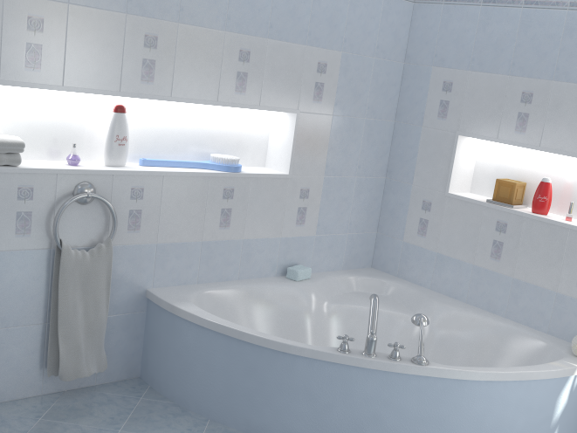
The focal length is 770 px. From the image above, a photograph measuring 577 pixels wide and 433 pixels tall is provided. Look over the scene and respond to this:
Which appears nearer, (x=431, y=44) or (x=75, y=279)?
(x=75, y=279)

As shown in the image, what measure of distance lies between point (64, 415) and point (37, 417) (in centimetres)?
11

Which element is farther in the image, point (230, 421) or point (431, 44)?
point (431, 44)

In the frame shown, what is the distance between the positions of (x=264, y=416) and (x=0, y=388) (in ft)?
3.68

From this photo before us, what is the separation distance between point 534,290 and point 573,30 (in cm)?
127

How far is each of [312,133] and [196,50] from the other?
2.75 feet

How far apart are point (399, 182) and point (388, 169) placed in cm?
12

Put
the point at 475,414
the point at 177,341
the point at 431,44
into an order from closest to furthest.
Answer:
the point at 475,414, the point at 177,341, the point at 431,44

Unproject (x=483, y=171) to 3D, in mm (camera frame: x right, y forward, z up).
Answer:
(1084, 4280, 250)

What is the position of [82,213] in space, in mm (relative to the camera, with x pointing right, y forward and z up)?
(-881, 3364, 11)

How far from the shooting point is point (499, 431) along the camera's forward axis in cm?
324

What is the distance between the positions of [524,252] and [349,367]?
4.18 ft

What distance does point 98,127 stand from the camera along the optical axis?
11.6 ft

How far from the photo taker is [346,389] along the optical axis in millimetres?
3154

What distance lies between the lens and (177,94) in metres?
3.53

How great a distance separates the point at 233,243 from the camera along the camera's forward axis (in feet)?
12.9

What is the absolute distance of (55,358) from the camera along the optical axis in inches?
133

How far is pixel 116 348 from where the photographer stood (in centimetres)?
363

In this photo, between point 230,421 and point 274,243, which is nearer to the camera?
point 230,421

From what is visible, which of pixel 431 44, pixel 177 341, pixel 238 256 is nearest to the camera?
pixel 177 341

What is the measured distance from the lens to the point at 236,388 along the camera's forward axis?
3.31 meters

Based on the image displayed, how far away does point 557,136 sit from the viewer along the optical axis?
3.73m

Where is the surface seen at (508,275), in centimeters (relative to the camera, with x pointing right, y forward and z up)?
(114, 394, -30)
